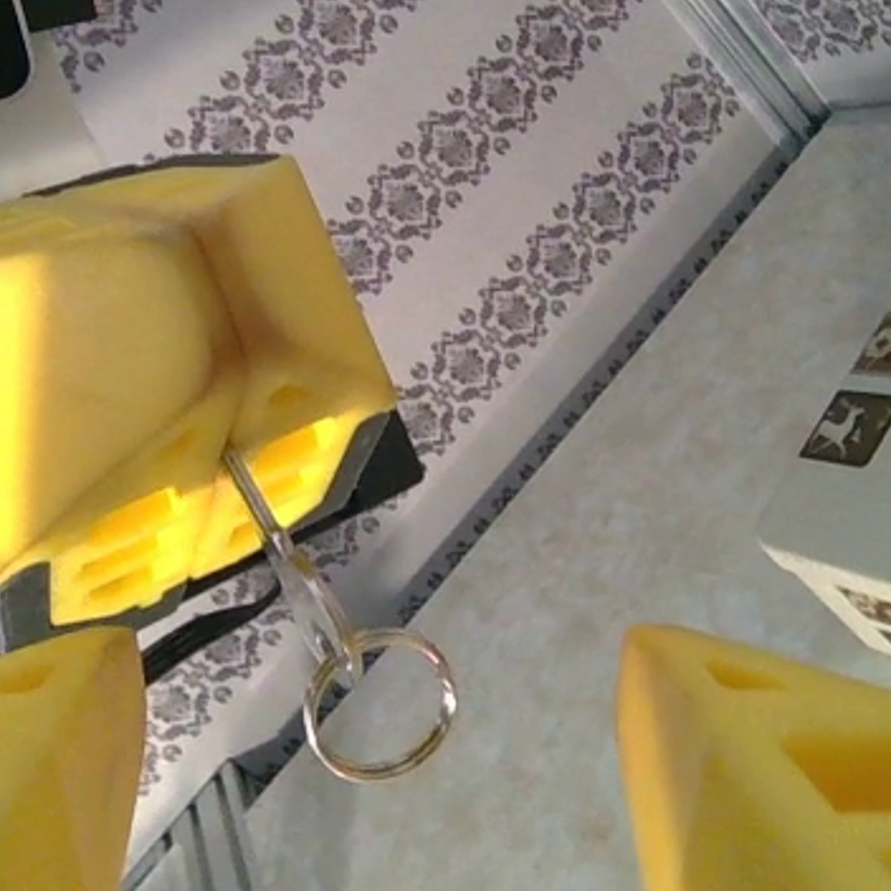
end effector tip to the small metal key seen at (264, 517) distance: 35 mm
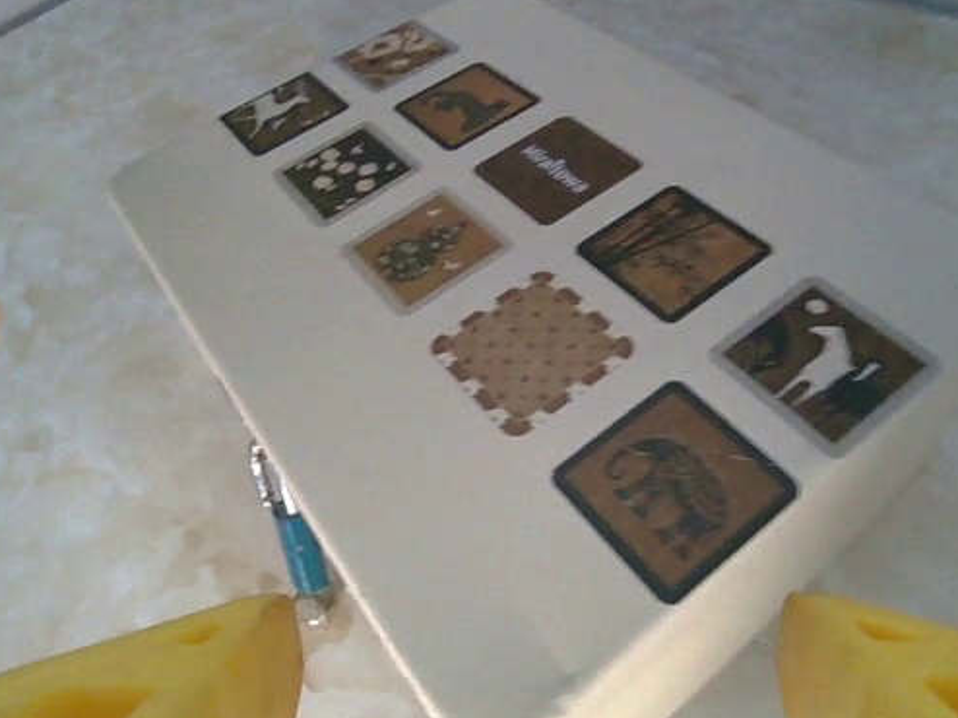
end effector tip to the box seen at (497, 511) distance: 73 mm
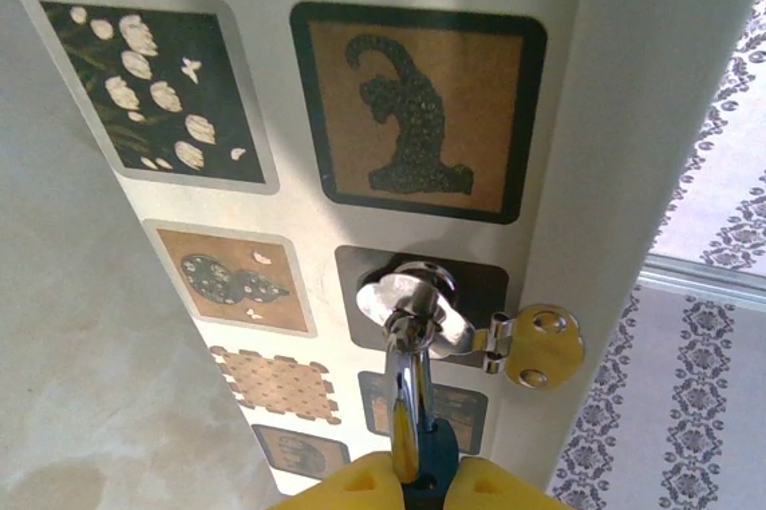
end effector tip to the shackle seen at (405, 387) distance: 23 mm
